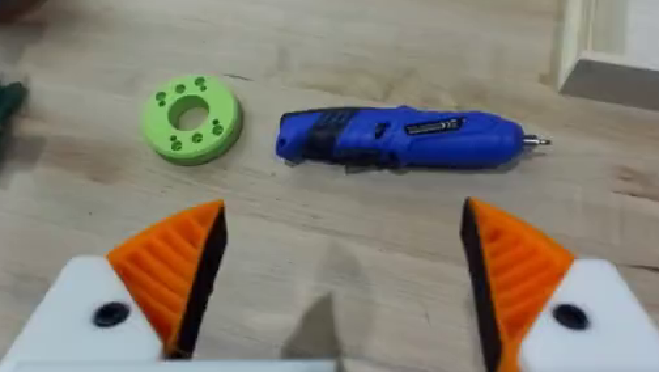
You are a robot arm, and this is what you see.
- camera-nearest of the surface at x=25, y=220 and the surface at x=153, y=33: the surface at x=25, y=220
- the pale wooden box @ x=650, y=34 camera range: 0.396 meters
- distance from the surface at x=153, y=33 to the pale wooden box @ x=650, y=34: 0.465 meters
